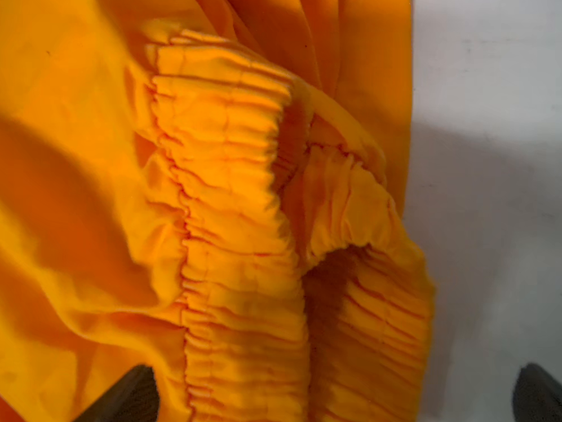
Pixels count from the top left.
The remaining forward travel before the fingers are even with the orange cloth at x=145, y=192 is 4.2 centimeters.
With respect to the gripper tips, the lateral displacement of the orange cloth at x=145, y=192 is 5.9 centimeters left.
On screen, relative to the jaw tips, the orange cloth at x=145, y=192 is higher.
